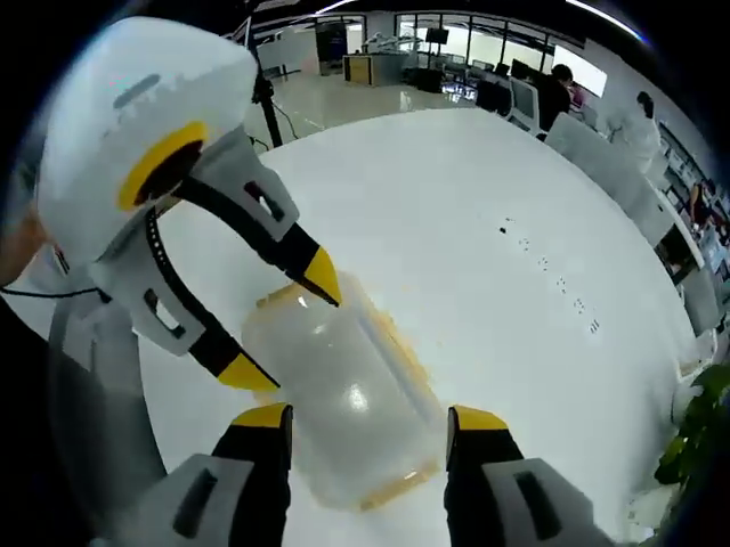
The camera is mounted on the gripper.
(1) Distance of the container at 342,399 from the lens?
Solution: 21.8 cm
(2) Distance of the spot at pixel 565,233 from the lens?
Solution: 32.3 cm
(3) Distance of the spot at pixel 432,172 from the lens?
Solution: 40.0 cm
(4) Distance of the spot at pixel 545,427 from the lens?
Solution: 18.2 cm
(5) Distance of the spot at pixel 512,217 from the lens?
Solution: 33.9 cm
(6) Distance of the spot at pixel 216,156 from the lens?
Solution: 7.6 cm
